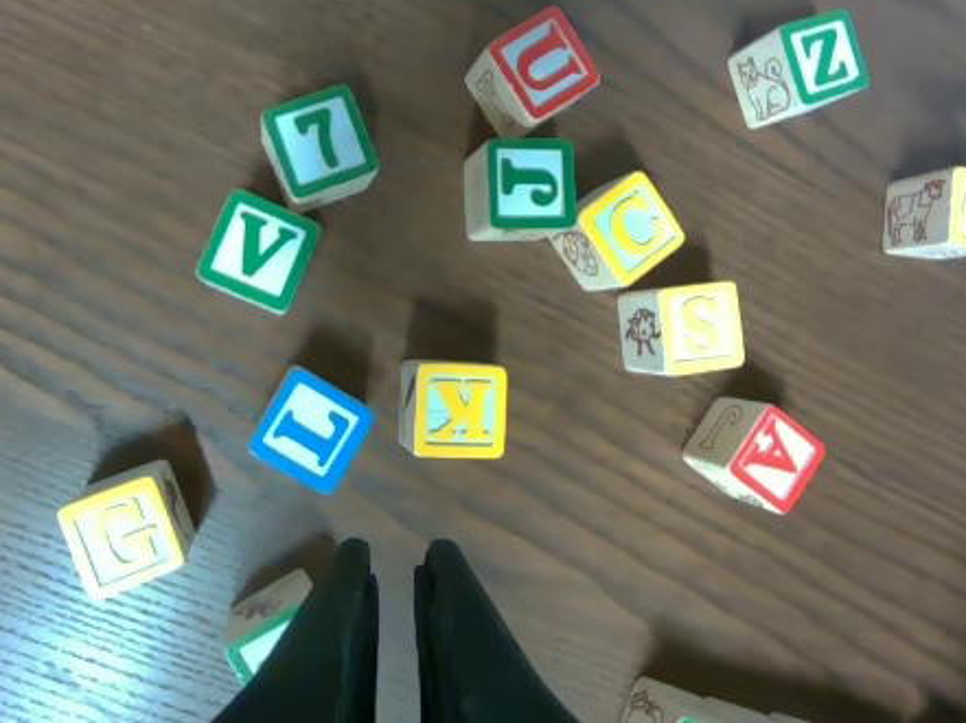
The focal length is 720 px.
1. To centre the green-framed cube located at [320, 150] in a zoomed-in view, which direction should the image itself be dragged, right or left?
Right
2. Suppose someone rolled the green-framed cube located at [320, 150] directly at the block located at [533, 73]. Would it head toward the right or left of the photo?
Right
